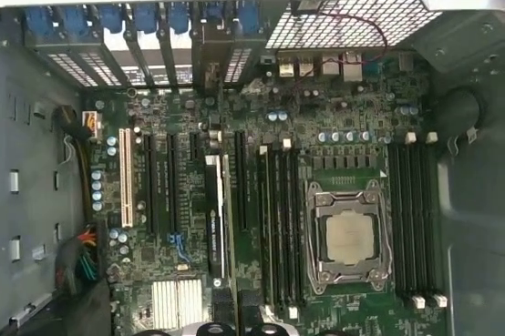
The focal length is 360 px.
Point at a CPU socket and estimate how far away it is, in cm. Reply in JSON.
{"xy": [347, 239], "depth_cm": 32.5}
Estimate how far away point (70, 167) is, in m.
0.297
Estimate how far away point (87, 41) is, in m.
0.220
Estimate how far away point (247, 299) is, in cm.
15.2
